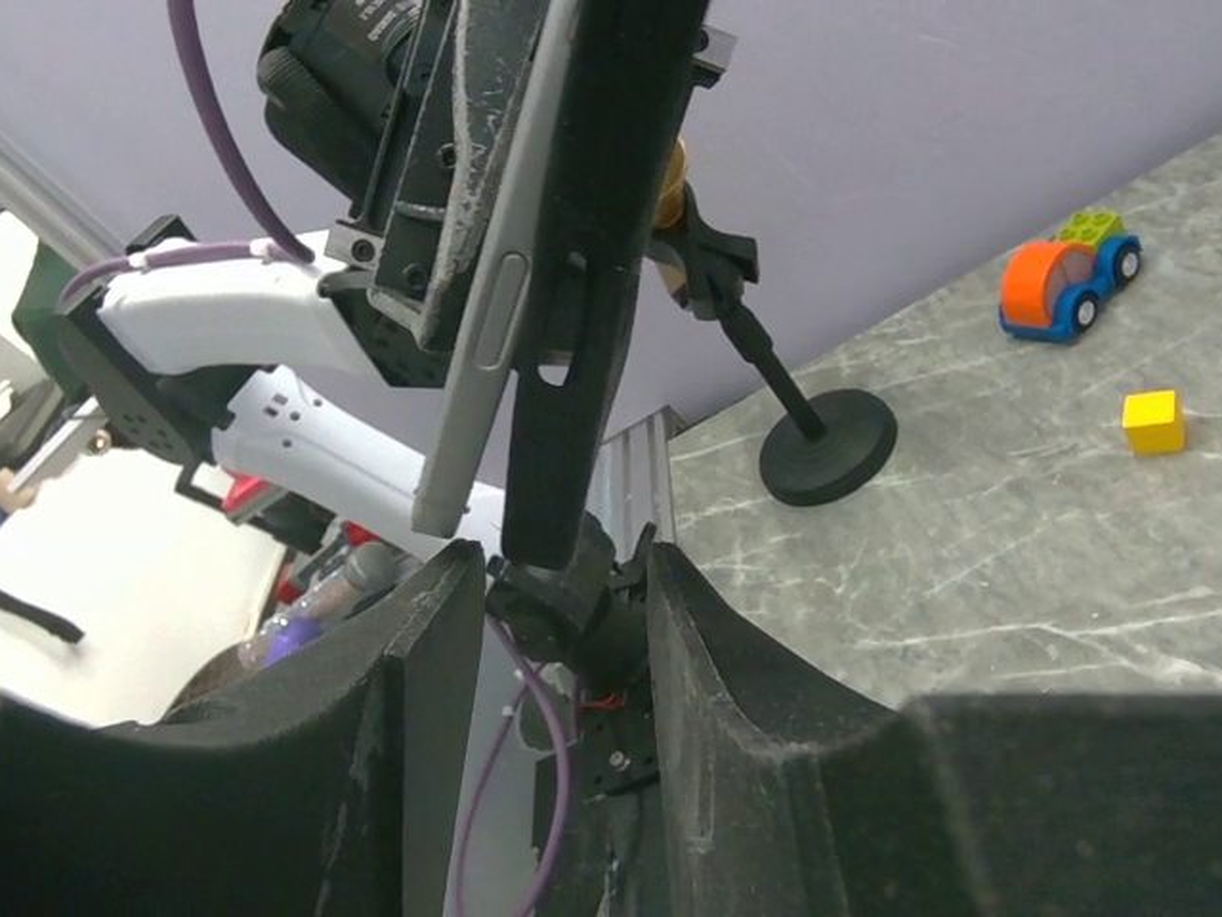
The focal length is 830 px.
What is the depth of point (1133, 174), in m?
0.676
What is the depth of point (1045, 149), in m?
0.667
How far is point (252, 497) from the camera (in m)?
1.401
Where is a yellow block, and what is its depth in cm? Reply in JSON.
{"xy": [1154, 419], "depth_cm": 45.6}
